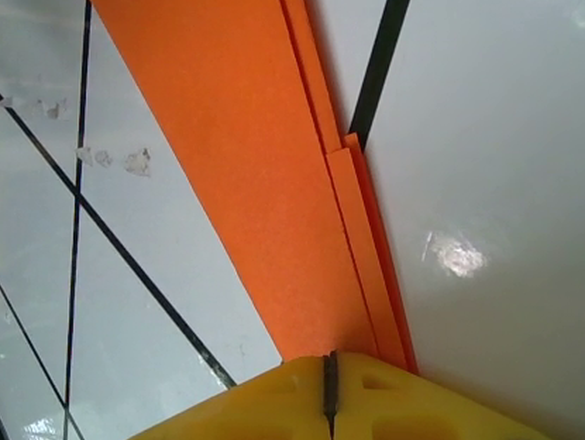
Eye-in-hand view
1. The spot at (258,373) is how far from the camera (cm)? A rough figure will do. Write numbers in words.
twelve centimetres
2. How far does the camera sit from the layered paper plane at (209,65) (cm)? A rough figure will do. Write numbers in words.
eleven centimetres
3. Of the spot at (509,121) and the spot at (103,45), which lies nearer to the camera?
the spot at (509,121)
